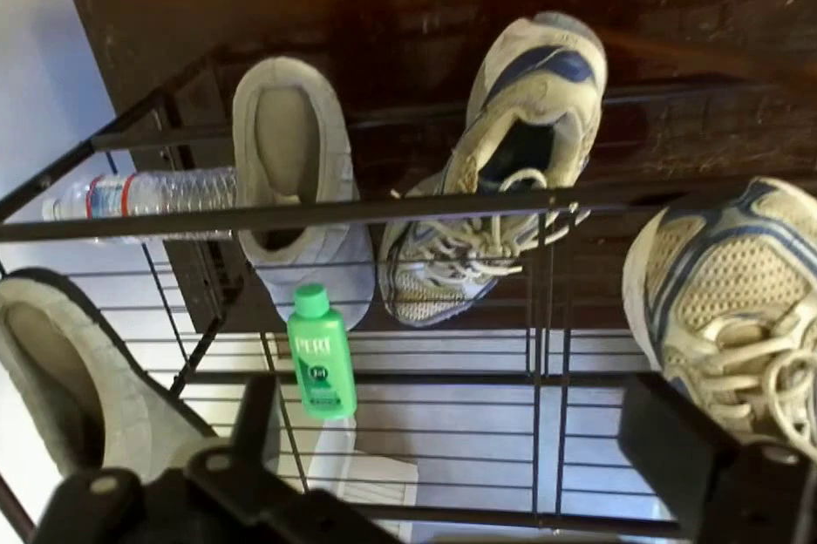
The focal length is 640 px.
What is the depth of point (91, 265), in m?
1.024
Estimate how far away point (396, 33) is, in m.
0.609
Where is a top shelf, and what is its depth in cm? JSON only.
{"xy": [434, 206], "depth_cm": 36.7}
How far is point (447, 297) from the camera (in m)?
0.544
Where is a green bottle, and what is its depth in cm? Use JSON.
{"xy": [325, 365], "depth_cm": 42.7}
